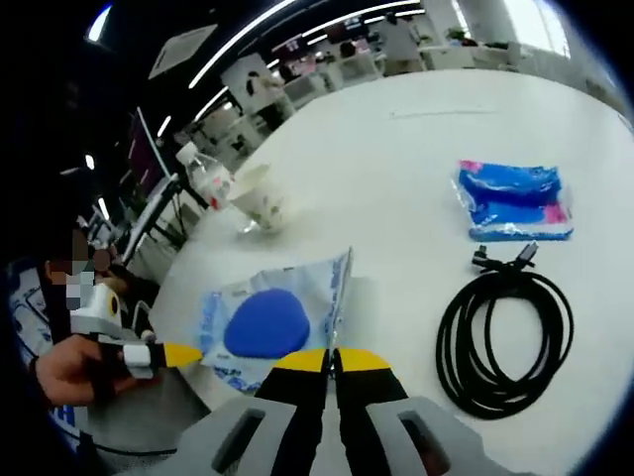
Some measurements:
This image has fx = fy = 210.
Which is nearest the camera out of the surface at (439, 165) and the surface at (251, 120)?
the surface at (439, 165)
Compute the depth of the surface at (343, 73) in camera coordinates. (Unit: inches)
about 70.2 inches
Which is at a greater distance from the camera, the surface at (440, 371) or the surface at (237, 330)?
the surface at (237, 330)
